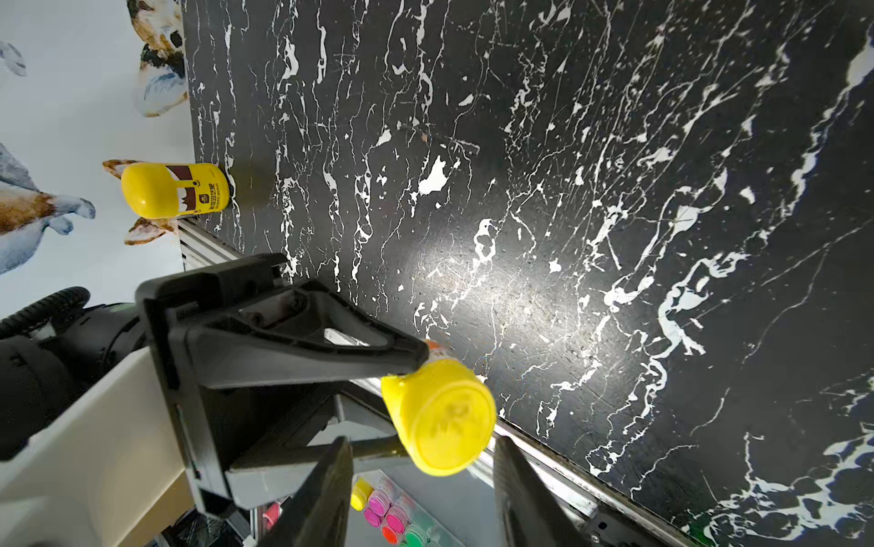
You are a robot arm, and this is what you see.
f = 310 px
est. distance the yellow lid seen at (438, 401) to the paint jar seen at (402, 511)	0.490 meters
